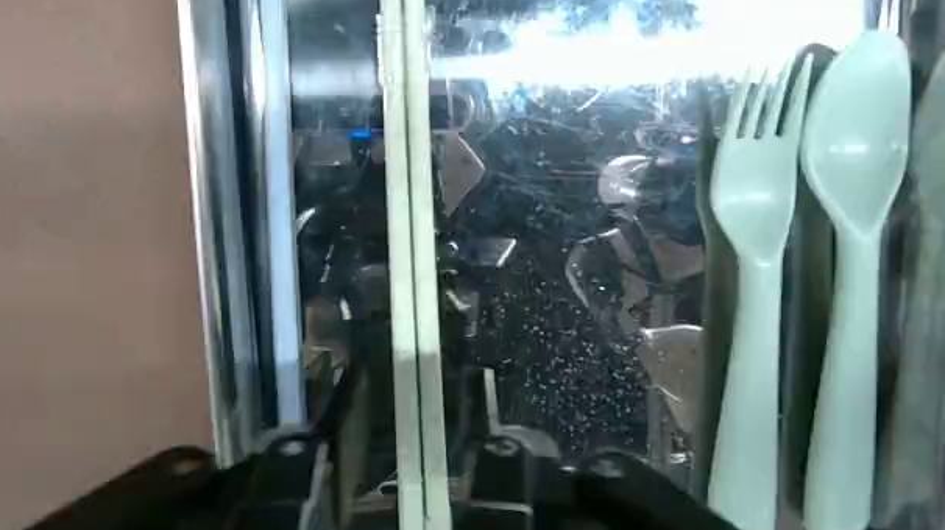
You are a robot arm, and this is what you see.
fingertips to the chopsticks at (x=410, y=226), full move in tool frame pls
0.002 m to the left, 0.043 m up, 0.011 m forward.

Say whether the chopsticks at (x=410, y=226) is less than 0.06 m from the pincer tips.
Yes.

